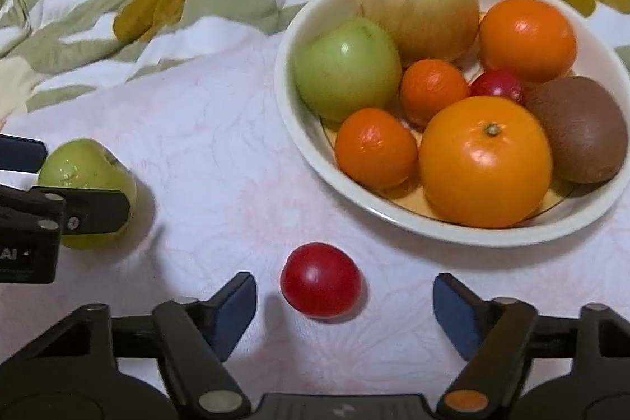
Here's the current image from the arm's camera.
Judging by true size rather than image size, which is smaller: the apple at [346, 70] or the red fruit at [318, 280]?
the red fruit
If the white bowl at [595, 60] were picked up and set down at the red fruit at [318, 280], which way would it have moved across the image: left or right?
left
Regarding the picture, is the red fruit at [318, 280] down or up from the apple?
down
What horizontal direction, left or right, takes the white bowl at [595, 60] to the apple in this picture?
left
